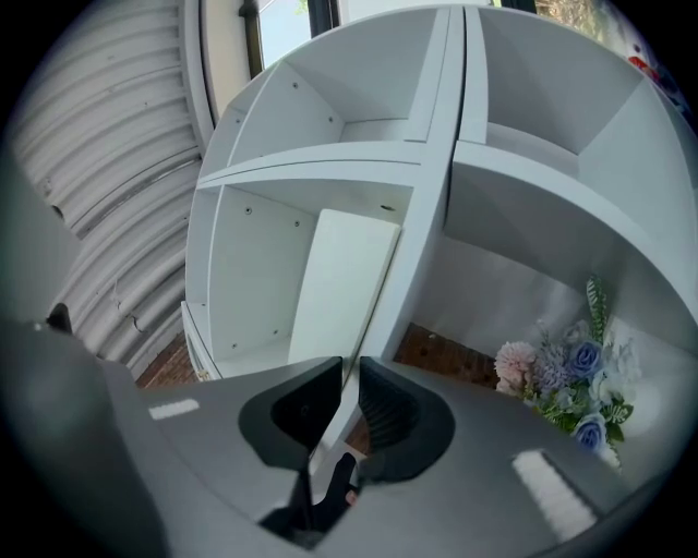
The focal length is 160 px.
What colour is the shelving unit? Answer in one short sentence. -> The shelving unit is white.
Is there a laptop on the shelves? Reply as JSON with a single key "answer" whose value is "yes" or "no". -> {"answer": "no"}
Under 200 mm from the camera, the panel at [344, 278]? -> yes
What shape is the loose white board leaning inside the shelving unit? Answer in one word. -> Rectangular
